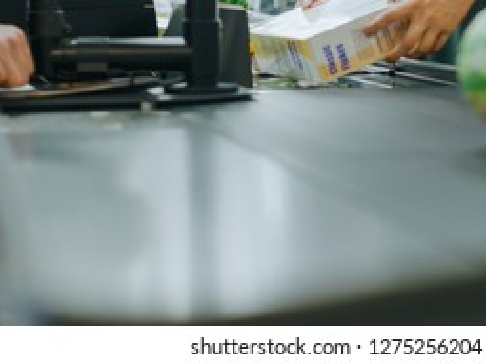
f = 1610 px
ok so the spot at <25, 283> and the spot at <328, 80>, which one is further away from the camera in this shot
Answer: spot at <328, 80>
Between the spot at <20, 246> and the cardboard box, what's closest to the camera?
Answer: spot at <20, 246>
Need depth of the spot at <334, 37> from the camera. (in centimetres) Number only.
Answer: 277
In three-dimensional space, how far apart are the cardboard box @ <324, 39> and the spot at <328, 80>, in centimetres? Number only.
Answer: 8
